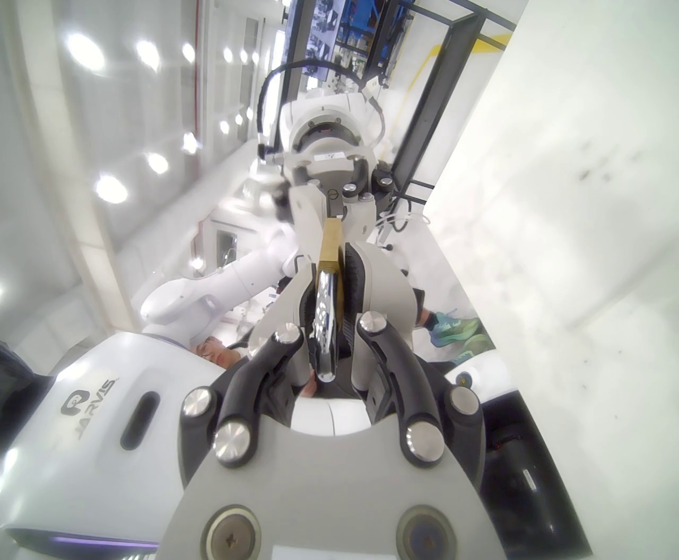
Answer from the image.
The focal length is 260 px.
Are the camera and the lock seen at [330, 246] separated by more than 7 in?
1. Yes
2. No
2
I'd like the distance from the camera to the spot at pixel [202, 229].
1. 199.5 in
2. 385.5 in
1
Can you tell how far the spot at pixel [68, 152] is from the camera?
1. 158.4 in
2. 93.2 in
2
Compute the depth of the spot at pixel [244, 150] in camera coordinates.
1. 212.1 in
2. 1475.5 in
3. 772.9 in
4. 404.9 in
1
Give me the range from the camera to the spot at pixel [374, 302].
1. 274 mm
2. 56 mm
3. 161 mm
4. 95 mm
4
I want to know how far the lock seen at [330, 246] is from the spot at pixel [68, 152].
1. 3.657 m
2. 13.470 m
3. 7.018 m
1
